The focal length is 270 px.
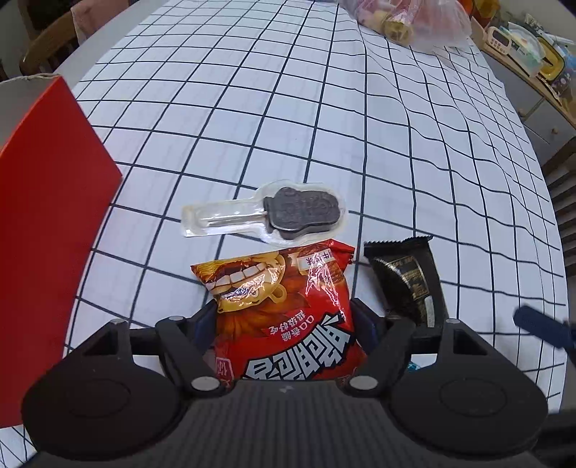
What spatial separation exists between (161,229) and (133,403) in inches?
5.72

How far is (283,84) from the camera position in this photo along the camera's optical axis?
242mm

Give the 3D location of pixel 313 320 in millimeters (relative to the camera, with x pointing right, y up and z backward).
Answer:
(14, -40, -130)

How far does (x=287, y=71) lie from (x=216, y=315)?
255mm

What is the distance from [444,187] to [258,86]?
0.675 feet

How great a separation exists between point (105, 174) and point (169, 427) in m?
0.180

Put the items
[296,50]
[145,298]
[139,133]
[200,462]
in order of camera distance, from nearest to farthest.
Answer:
1. [200,462]
2. [145,298]
3. [139,133]
4. [296,50]

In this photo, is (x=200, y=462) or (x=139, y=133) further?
(x=139, y=133)

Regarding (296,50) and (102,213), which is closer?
(102,213)

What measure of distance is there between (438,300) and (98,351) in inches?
7.05

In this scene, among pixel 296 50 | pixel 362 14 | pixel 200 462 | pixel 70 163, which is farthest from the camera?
pixel 362 14

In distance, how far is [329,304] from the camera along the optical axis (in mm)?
132

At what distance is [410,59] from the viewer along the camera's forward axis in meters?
0.304

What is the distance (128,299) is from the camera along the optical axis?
0.510 ft

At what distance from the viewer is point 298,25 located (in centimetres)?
30.3

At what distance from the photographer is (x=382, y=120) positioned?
0.237 m

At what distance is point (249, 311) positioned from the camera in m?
0.128

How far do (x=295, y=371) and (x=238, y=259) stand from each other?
0.065m

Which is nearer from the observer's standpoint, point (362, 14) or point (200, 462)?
point (200, 462)

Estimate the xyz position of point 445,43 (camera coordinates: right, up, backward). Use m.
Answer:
(0.261, 0.320, -0.291)

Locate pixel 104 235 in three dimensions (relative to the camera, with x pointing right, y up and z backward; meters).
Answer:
(-0.134, 0.003, -0.168)

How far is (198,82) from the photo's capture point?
0.764 feet

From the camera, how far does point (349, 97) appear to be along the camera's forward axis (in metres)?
0.246
